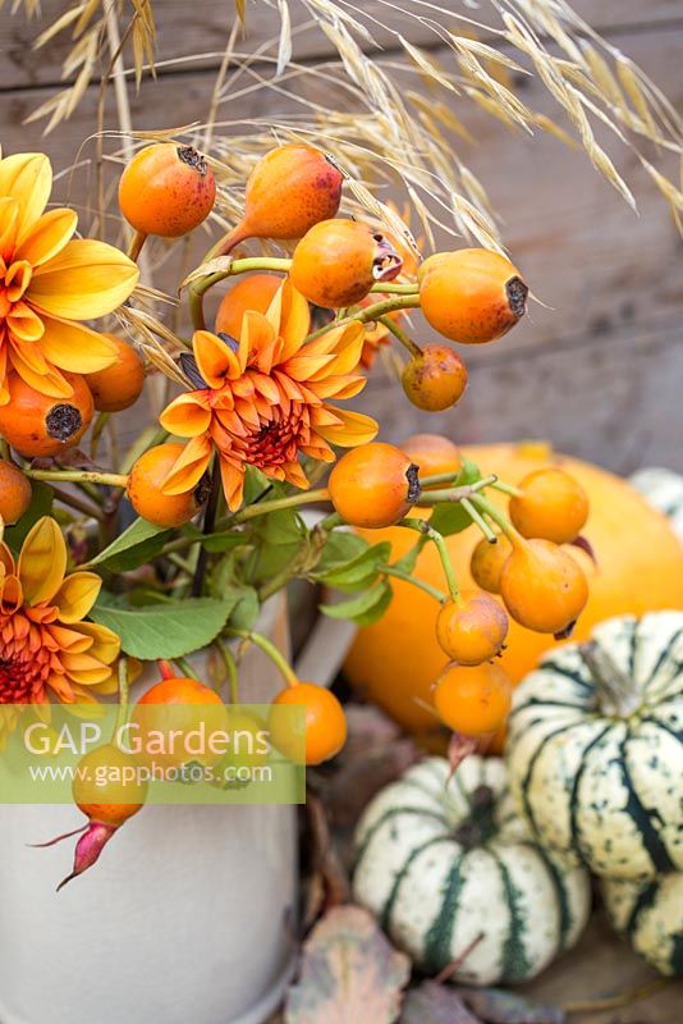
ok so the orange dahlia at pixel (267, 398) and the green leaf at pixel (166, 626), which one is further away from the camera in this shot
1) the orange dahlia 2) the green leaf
2)
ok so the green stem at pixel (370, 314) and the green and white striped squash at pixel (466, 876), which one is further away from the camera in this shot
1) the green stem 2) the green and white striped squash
2)
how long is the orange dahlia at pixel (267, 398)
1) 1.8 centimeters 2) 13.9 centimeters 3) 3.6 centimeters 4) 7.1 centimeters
4)
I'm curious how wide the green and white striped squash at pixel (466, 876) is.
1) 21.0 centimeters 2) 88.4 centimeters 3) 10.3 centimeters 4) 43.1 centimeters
3)
